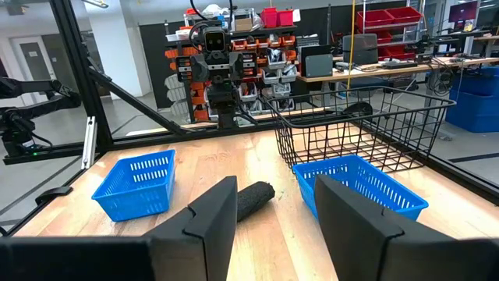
In this image, the blue tray @ (348, 168) sits on the gripper's right.
Along the gripper's pointing direction, the blue tray @ (348, 168) lies ahead of the fingertips by 0.272 m.
